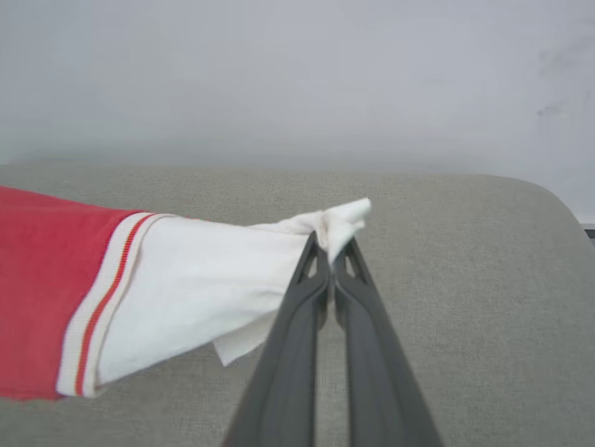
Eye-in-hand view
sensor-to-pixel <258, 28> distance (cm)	46
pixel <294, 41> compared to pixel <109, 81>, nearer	pixel <294, 41>
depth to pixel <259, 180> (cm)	45
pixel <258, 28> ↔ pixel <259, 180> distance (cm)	23
